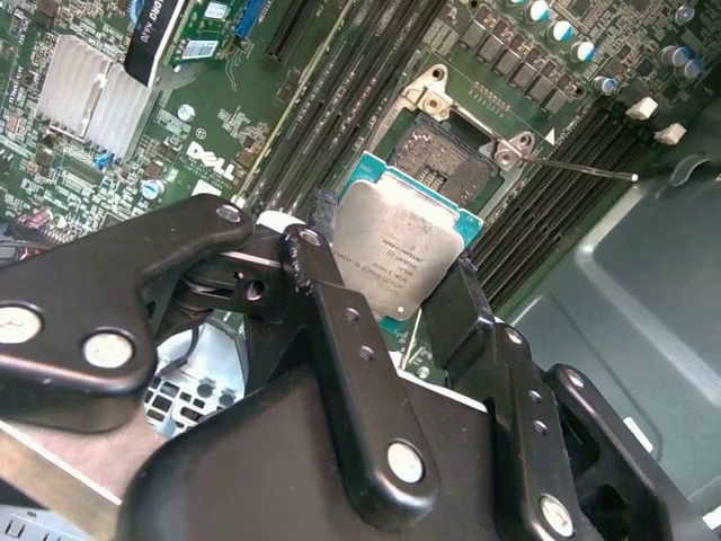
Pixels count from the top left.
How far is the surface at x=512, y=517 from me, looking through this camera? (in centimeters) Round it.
7 cm
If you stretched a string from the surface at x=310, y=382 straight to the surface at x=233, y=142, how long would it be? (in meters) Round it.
0.18 m
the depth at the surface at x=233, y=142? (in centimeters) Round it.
23 cm
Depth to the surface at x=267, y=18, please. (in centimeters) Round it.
20 cm
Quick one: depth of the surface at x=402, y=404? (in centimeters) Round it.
7 cm
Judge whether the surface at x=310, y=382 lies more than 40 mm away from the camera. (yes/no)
yes
